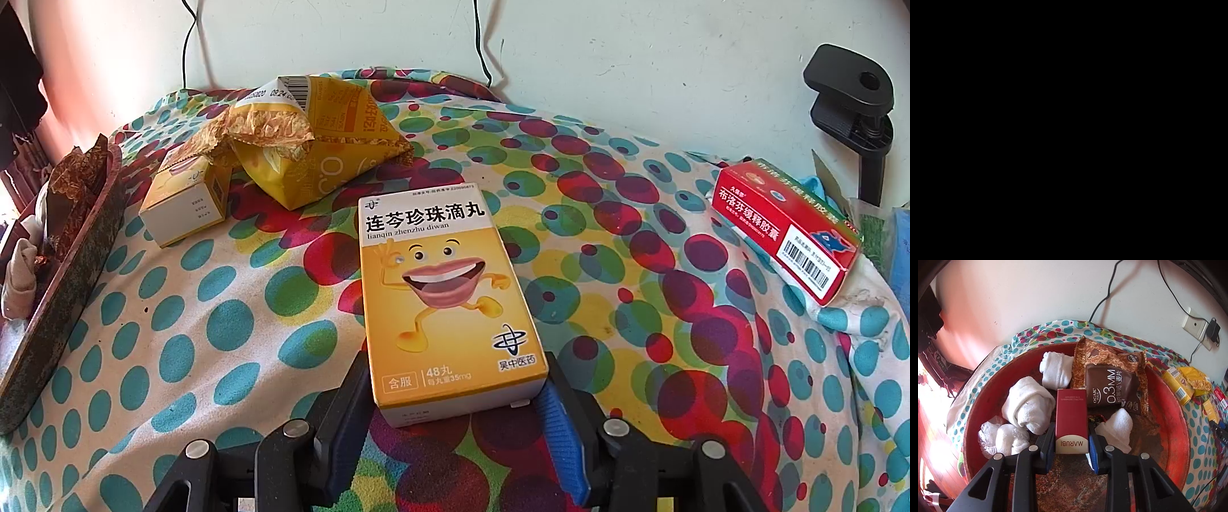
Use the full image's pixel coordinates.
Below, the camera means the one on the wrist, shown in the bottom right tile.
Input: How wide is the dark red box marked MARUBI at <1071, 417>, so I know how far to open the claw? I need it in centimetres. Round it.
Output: 3
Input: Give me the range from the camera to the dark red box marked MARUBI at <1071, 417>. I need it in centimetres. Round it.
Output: 10
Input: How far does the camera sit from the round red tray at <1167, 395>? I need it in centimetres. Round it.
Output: 16
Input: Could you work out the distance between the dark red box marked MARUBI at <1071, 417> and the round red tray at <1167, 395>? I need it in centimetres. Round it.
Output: 18
